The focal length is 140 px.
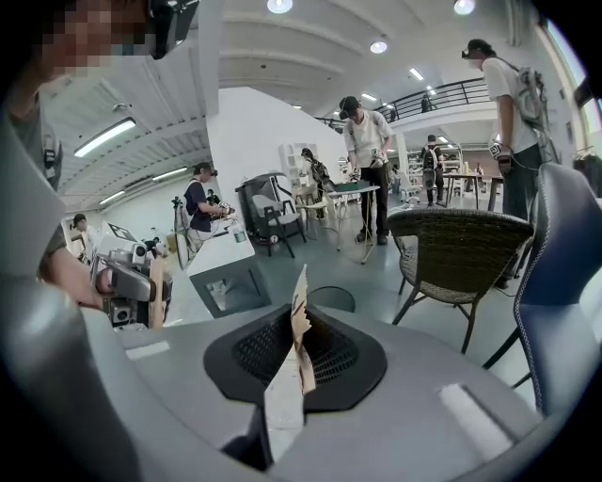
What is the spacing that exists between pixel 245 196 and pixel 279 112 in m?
2.231

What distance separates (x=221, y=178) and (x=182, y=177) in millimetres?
2750

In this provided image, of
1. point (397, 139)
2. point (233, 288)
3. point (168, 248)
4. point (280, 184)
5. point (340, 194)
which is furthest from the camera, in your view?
point (397, 139)

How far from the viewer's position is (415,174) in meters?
3.790

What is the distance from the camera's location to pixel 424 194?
128.46 inches

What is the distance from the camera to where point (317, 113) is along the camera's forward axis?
4628 mm

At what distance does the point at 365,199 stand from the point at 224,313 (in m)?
1.588

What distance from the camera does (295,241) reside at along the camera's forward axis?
209.2 centimetres

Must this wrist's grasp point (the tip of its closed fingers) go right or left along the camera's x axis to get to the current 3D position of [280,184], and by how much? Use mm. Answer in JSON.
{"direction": "left", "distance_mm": 324}

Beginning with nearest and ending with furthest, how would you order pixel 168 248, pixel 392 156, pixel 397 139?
1. pixel 168 248
2. pixel 397 139
3. pixel 392 156

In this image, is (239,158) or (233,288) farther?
(239,158)

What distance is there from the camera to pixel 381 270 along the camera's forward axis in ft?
3.579

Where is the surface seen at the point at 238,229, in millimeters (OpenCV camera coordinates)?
(-367, -42, 784)

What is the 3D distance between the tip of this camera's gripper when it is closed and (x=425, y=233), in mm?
388

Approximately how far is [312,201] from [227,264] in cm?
197.2

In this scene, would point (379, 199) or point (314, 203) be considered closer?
point (379, 199)

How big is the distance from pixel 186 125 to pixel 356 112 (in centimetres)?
295.2

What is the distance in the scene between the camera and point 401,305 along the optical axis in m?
0.733

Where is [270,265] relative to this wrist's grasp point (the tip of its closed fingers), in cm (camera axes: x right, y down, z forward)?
(-35.1, 27.0, 147.1)

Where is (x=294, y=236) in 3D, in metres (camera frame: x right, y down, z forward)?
(-0.116, 0.005, 2.284)

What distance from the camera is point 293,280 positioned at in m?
1.249

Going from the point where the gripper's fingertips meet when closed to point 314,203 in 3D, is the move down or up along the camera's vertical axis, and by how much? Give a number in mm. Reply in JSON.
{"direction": "up", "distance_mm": 621}

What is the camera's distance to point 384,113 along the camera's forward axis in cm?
392.7

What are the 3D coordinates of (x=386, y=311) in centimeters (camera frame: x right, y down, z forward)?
(50.5, 45.0, 73.1)

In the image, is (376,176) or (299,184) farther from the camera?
(299,184)

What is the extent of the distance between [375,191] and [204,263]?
63.82 inches

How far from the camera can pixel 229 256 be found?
0.815m
